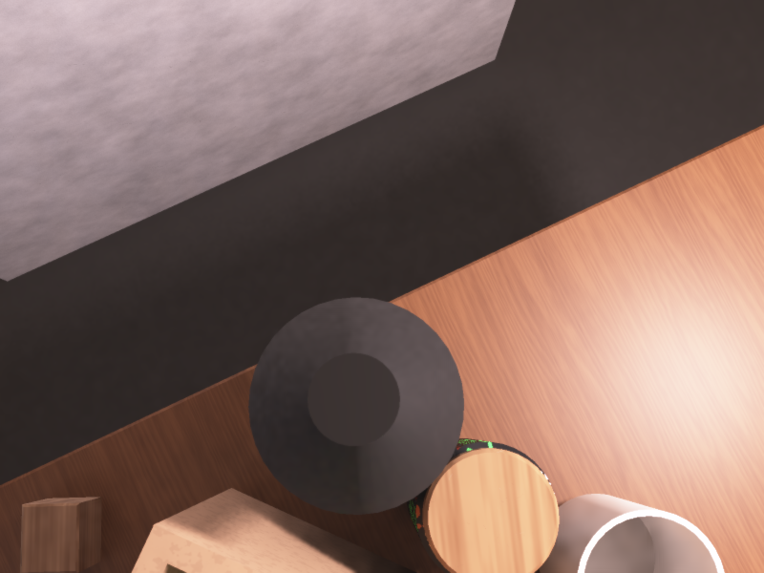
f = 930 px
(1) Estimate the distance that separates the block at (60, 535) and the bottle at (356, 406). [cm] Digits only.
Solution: 32.4
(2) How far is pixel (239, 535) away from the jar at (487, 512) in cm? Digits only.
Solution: 12.1
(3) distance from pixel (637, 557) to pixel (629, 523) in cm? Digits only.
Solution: 2.1
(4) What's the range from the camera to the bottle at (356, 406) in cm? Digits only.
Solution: 30.0
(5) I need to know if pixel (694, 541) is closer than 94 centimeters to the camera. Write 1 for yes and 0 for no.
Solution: 1
